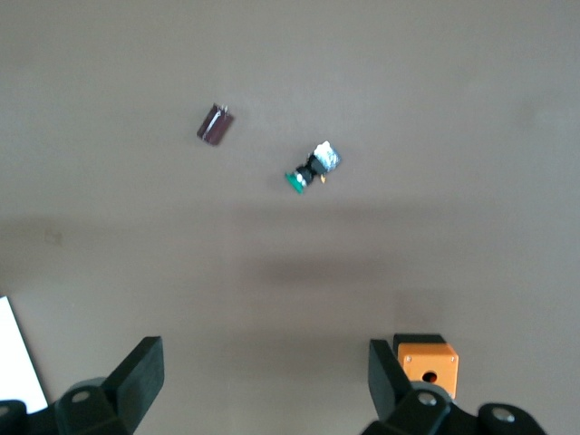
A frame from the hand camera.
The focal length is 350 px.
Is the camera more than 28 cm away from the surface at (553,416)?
yes
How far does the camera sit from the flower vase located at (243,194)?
The camera can't see the flower vase from here.
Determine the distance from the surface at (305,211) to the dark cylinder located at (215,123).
Somewhere around 18.1 cm.
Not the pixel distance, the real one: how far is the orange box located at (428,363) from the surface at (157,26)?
Best guess: 61.5 cm.
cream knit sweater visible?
no
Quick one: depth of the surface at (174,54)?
The surface at (174,54) sits about 49.5 cm away.
